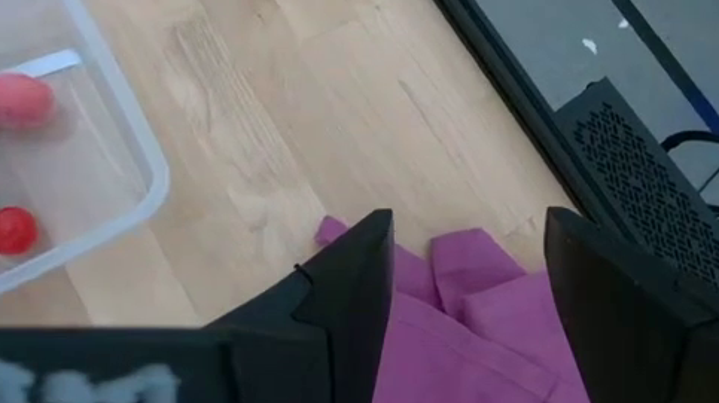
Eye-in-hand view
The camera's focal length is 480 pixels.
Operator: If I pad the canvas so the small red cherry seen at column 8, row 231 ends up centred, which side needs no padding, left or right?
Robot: right
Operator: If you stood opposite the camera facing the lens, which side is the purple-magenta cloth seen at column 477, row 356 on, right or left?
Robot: left
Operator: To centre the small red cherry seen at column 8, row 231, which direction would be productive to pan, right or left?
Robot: left
